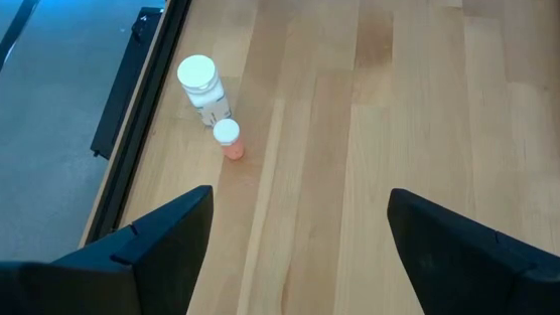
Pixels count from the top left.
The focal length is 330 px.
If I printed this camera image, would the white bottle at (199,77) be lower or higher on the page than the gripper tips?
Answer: In the camera image, the white bottle at (199,77) appears higher than the gripper tips.
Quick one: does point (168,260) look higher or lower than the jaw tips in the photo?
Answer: Point (168,260) is lower in the photo.
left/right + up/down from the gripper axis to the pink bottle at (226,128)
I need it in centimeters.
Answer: You'd move 5.8 centimetres left and 4.0 centimetres down.
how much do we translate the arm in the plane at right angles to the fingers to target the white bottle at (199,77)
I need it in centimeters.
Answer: Correction is 8.4 centimetres left and 0.8 centimetres up.
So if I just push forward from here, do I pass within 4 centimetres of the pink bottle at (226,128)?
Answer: no
